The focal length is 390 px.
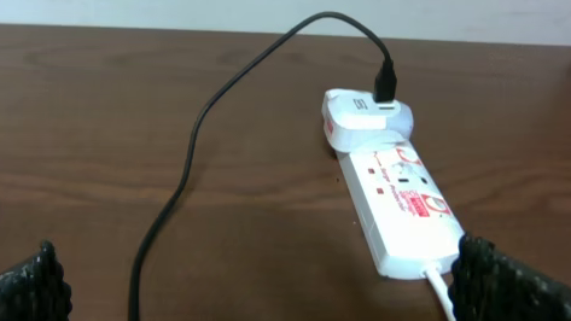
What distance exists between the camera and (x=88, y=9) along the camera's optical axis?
0.53m

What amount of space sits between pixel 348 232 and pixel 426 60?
35.3 centimetres

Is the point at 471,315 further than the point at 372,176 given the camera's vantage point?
No

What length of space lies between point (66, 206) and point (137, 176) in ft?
0.19

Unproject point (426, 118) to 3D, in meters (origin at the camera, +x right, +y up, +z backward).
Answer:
(0.153, 0.046, -0.441)

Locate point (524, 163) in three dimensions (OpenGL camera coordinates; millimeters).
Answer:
(229, -2, -396)

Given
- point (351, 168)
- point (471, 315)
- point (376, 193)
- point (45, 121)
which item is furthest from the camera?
point (45, 121)

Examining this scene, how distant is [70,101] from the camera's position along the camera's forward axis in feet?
1.30

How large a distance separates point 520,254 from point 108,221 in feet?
1.01

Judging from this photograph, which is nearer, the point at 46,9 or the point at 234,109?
the point at 234,109

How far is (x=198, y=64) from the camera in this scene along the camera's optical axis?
487mm

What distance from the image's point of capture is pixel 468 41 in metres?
0.63

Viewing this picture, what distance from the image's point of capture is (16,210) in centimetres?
28.1

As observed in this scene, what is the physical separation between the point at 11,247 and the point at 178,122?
0.18 metres

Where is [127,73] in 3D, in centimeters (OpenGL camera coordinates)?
(-19.3, 10.6, -45.7)

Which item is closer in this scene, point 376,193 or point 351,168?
point 376,193

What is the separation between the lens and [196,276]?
25.9 centimetres

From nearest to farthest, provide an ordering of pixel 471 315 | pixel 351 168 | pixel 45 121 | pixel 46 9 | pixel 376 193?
pixel 471 315 → pixel 376 193 → pixel 351 168 → pixel 45 121 → pixel 46 9

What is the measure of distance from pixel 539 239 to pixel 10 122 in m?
0.48

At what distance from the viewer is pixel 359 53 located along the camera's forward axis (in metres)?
0.56

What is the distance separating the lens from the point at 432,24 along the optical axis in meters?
0.61

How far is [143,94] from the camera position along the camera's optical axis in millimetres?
422

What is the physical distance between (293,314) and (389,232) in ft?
0.28
